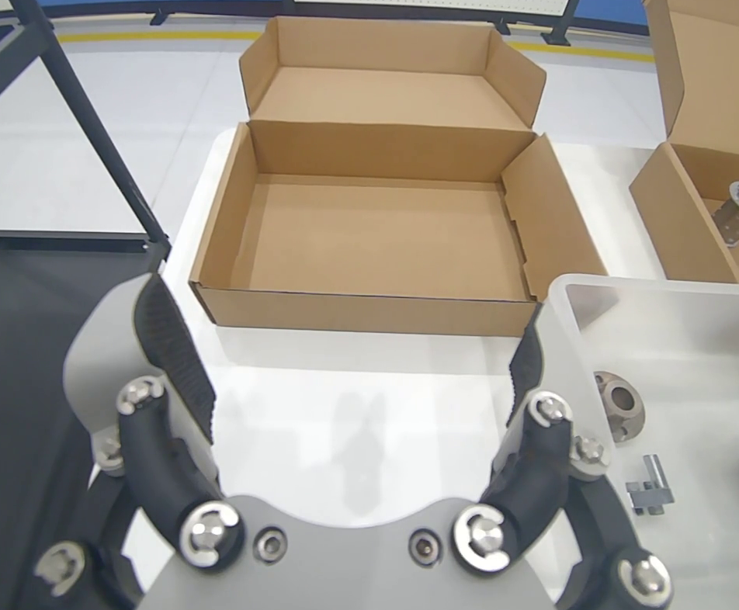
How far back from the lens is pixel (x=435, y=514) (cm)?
7 centimetres.
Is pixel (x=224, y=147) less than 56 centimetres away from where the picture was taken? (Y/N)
Y.
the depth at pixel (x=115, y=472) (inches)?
3 inches.
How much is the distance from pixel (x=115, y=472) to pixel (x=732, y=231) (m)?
0.56 metres.
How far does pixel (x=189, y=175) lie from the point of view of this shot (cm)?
117 centimetres.
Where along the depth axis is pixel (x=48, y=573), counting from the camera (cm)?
6 centimetres.
